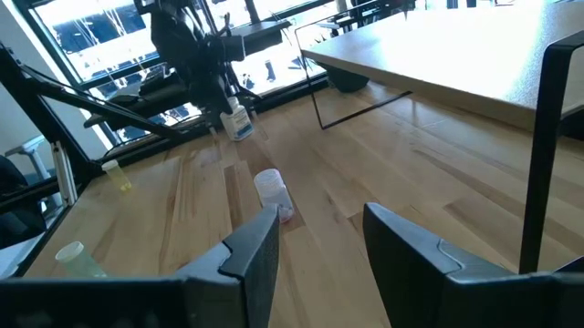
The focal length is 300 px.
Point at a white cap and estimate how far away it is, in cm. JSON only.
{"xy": [69, 251], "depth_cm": 32.9}
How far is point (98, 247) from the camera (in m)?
0.43
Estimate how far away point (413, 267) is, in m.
0.07
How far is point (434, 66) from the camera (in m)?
0.24
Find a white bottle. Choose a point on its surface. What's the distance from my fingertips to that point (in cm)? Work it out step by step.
Where the fingertips would meet: at (326, 213), depth ≈ 10.9 cm
White bottle: at (235, 122), depth ≈ 59.3 cm
Ahead = object depth - fingertip depth = 59.3 - 10.9 = 48.4 cm
Right of the fingertips ≈ -13.5 cm
Down from the fingertips ≈ -10.1 cm
Total distance = √(ahead² + right² + down²) = √(48.4² + (-13.5)² + (-10.1)²) = 51.3 cm
